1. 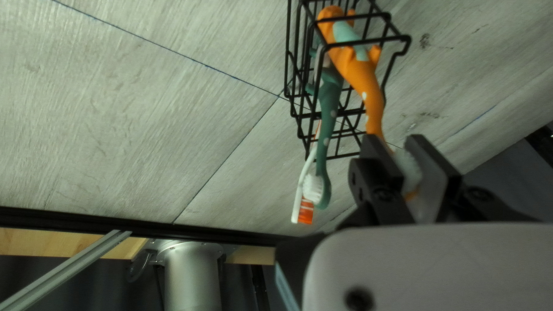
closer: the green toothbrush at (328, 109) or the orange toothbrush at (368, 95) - the orange toothbrush
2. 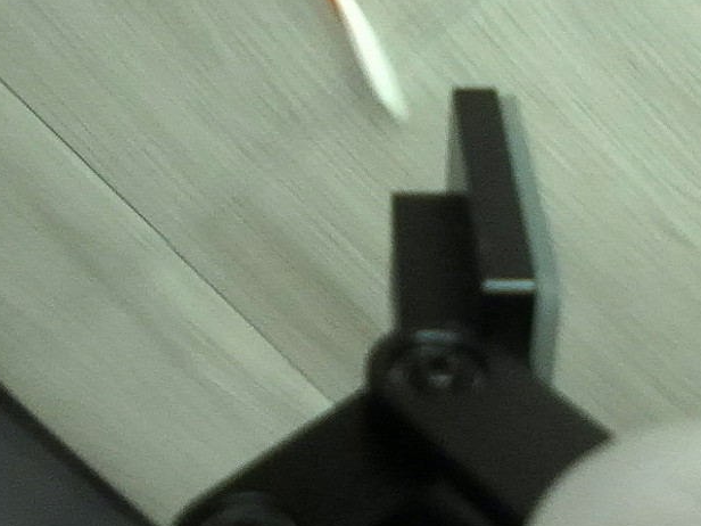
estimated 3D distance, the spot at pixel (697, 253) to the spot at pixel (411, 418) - 414 millimeters
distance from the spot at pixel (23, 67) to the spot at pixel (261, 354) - 175 millimeters
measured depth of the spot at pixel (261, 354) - 599 millimeters
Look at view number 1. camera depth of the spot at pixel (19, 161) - 341 millimeters
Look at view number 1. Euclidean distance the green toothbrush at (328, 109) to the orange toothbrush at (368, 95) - 56 millimeters
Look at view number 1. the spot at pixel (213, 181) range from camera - 449 millimeters
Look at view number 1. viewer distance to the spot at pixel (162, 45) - 271 millimeters
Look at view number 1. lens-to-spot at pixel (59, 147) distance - 337 millimeters
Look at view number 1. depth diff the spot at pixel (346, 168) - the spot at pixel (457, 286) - 430 millimeters
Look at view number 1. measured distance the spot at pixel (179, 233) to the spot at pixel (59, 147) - 248 millimeters
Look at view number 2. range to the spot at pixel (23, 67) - 544 millimeters
